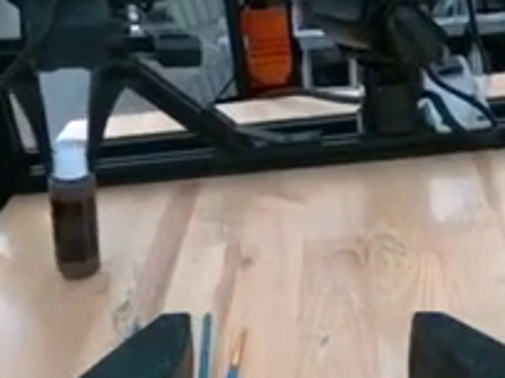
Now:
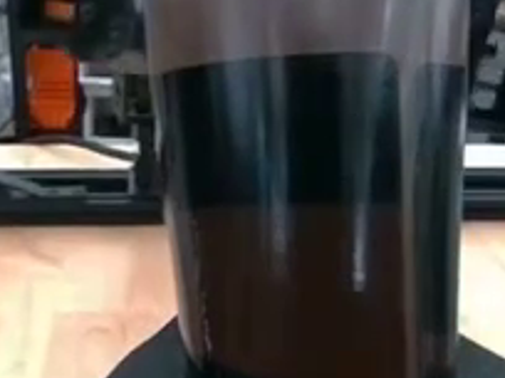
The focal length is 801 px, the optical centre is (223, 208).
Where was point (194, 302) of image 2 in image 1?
moved
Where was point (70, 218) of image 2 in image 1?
[308, 161]
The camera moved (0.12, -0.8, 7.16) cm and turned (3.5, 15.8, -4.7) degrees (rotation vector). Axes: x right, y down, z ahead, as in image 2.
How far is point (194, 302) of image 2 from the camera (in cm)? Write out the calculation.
Match in image 1: it moved, so can't triangulate
Depth ≈ 8.3 cm
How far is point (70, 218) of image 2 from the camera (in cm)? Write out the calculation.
Match in image 1: (308, 161)
Lens distortion: small
Corrected for the turn = (308, 161) rotated by (-3.5, -15.8, 4.7) degrees = (87, 208)
Disparity in x = 87 - 70 = 17 px
Pixels from centre = 87 - 223 = -136 px
Depth = (focal length × move right - pixels from centre × move ahead) / disparity = (801 × 0.12 - (-136) × 7.16) / 17 = (96.12 - (-973.76)) / 17 = 1069.88 / 17 = 62.9 cm
